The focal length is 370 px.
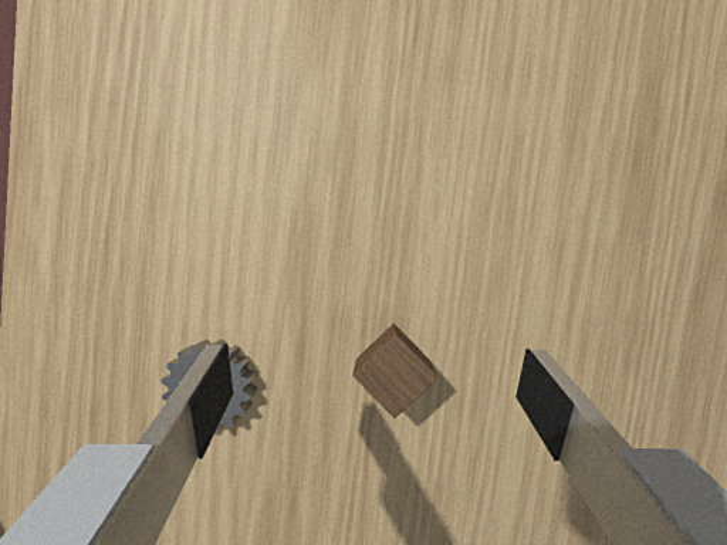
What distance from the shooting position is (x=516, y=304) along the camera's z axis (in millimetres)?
235

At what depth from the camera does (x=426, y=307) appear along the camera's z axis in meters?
0.238

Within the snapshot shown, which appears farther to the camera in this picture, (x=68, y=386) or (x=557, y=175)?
(x=68, y=386)

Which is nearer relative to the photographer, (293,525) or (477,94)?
(477,94)

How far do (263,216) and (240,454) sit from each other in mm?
161

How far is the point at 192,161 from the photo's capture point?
0.783 ft

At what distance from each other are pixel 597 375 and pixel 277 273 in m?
0.215

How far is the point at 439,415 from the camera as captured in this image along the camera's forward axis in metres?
0.241

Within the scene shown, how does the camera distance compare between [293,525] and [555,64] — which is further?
[293,525]

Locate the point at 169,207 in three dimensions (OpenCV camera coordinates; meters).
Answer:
(-0.127, -0.042, 0.241)

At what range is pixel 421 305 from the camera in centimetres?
23.8

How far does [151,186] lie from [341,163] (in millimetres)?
125

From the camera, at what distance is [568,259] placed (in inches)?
9.13

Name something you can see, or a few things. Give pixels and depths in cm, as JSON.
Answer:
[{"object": "cube", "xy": [394, 371], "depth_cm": 20.6}]

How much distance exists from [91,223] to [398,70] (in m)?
0.223

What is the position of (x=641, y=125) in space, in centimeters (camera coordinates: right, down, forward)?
(16.9, -9.0, 22.5)

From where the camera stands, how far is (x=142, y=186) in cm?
24.1

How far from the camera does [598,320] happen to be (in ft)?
0.765
